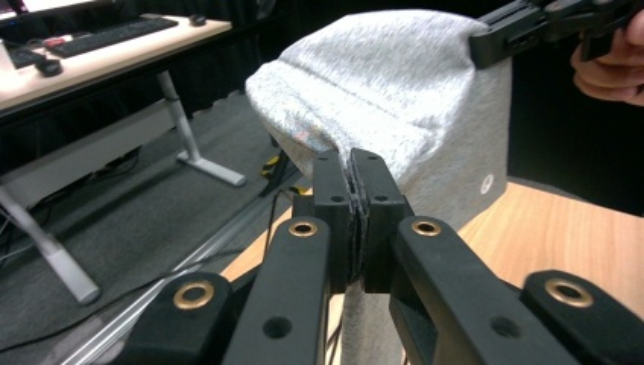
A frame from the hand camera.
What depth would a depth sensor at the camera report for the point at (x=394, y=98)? approx. 0.6 feet
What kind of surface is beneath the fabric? A light wooden surface
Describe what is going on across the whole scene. A black gripper in the foreground is pinching a piece of light grey fabric, while another black gripper holds it at the upper right, near a person's hand. A light wooden surface lies below the fabric. To the left, a desk with a keyboard stands on a dark grey floor.
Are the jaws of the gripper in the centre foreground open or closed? Closed on the fabric
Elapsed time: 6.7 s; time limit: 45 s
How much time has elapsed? 6.7 s
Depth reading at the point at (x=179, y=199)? approx. 5.3 feet
